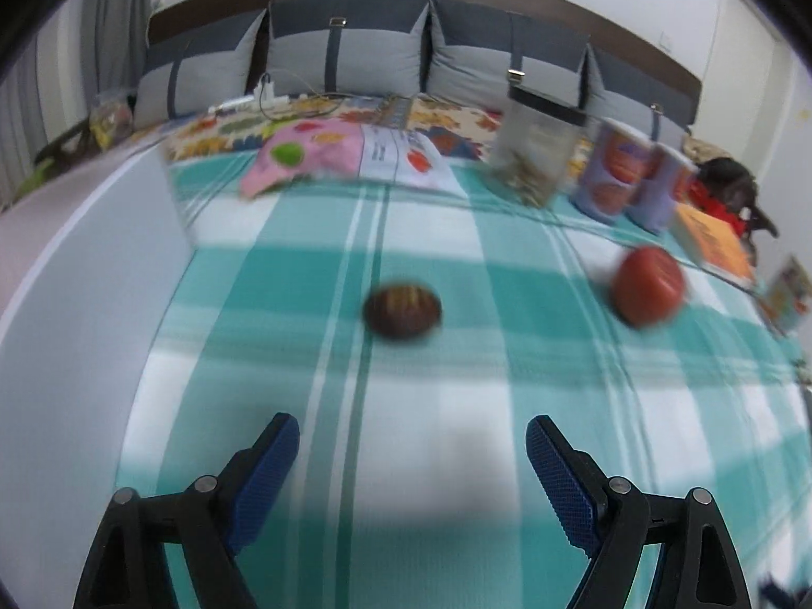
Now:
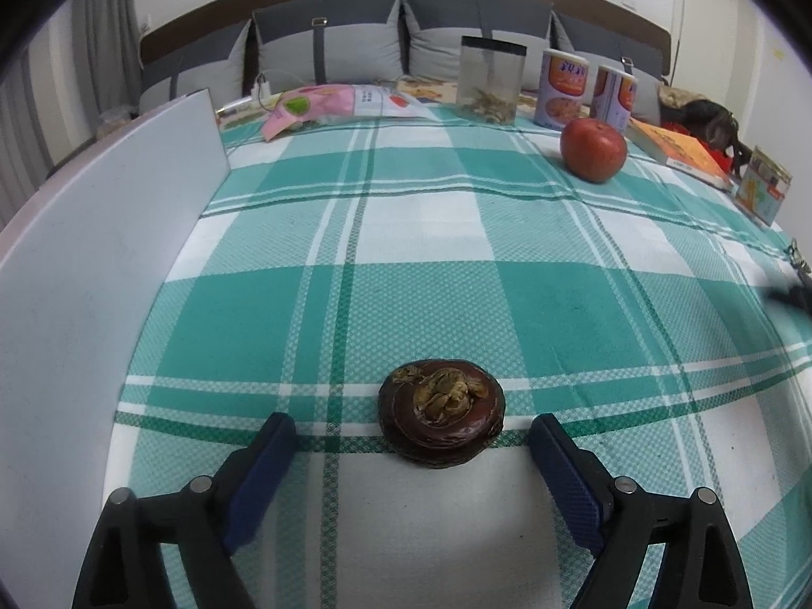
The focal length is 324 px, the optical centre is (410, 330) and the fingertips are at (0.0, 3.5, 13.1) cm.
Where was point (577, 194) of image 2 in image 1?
[622, 359]
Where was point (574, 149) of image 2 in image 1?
[631, 292]
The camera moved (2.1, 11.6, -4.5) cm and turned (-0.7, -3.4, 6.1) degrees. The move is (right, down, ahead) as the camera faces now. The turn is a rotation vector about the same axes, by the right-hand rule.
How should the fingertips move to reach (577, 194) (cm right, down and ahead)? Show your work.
Same point in image 1: (622, 359)
Lens distortion: too large to triangulate
Estimated depth ≈ 22.8 cm
Right of the camera ≈ 14.0 cm
Down from the camera ≈ -11.4 cm
Offset = (right, down, depth) - fingertips = (14.0, -11.4, 22.8) - (0.0, 3.5, 13.1) = (14.0, -14.9, 9.7) cm
Between the fingers? no
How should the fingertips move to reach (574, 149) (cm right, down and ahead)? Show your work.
Same point in image 1: (631, 292)
Lens distortion: too large to triangulate
Estimated depth ≈ 23.2 cm
Right of the camera ≈ 14.8 cm
Down from the camera ≈ -16.3 cm
Offset = (right, down, depth) - fingertips = (14.8, -16.3, 23.2) - (0.0, 3.5, 13.1) = (14.8, -19.8, 10.1) cm
Between the fingers? no
